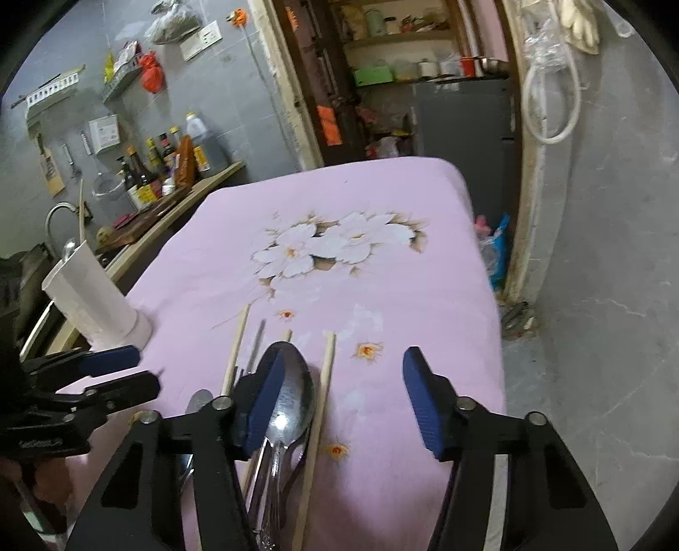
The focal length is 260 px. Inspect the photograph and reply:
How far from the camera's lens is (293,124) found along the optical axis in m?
0.680

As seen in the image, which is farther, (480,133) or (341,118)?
(341,118)

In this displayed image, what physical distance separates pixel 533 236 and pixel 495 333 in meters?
0.812

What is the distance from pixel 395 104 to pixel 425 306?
1910 millimetres

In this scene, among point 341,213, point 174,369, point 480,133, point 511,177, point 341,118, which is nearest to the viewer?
point 174,369

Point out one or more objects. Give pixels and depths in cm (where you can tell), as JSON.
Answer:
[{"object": "large steel spoon", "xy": [293, 394], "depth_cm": 12.6}, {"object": "thin dark metal utensil", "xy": [257, 348]}]

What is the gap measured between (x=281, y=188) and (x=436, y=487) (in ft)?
1.431

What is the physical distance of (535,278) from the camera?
0.804 meters

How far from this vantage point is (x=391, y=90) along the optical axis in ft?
4.749

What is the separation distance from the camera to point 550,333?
704 millimetres

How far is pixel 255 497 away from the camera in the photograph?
0.100 metres

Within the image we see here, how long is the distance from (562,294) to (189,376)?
0.962m

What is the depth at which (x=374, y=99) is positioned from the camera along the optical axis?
1523 millimetres

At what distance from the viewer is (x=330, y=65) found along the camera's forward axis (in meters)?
1.064

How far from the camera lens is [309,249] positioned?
0.859 ft

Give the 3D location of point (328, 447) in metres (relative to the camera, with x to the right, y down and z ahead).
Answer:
(-0.006, 0.084, 0.117)

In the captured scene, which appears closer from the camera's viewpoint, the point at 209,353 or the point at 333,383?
the point at 333,383

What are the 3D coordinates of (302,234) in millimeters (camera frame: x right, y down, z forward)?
(-44, -59, 291)
